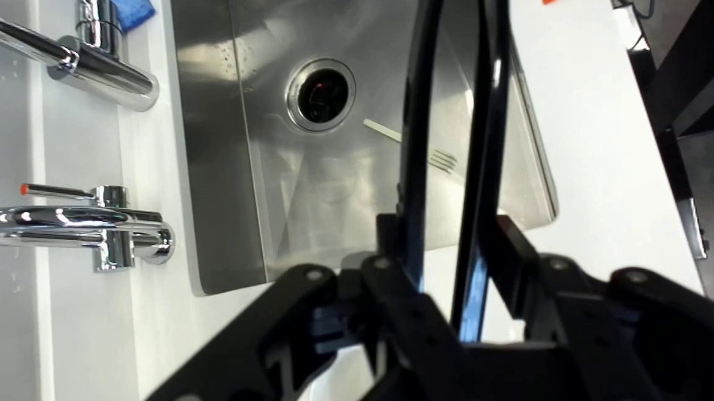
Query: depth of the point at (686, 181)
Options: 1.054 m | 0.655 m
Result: 1.054 m
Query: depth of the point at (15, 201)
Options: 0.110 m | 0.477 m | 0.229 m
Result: 0.477 m
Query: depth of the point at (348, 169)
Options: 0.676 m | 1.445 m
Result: 0.676 m
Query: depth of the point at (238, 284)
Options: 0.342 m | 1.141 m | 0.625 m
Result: 0.625 m
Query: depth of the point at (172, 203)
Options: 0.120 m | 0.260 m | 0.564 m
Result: 0.564 m
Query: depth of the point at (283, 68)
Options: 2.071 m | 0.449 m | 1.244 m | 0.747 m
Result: 0.747 m
